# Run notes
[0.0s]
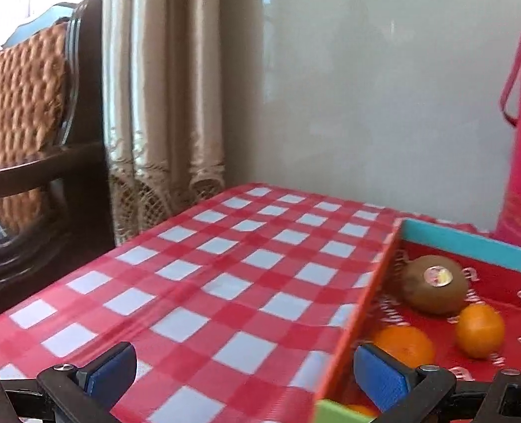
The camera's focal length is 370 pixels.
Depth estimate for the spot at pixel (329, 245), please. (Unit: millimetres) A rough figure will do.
407mm

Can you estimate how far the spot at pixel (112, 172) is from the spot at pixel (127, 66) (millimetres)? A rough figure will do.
187mm

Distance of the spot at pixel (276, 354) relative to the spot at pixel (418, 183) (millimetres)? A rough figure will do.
416mm

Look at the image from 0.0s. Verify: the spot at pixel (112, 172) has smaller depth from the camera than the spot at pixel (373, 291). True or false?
false

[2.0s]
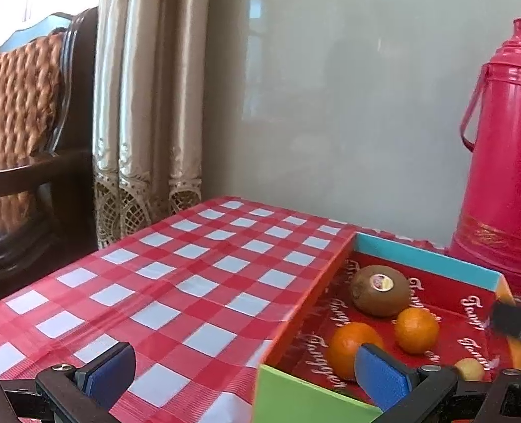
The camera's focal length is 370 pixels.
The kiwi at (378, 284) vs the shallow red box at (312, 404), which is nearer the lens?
the shallow red box

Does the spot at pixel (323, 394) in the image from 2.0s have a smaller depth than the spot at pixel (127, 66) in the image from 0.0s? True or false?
true

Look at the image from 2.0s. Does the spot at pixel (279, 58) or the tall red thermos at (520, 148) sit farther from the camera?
the spot at pixel (279, 58)

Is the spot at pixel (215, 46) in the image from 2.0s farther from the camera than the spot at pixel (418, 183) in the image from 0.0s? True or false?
true

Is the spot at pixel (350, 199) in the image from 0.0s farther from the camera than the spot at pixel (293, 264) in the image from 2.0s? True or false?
true

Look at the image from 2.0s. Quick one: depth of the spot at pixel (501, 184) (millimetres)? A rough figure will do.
393mm

